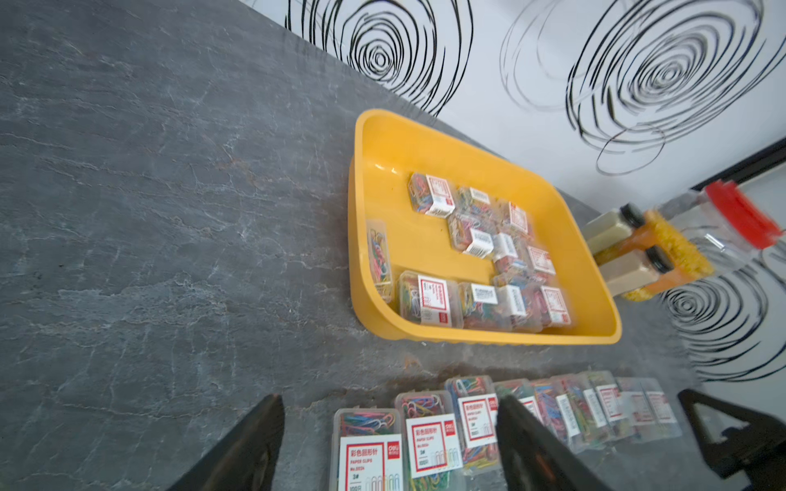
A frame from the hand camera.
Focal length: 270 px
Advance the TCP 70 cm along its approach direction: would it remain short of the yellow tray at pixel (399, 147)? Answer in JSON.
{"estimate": false}
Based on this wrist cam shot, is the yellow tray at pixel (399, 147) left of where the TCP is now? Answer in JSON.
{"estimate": false}
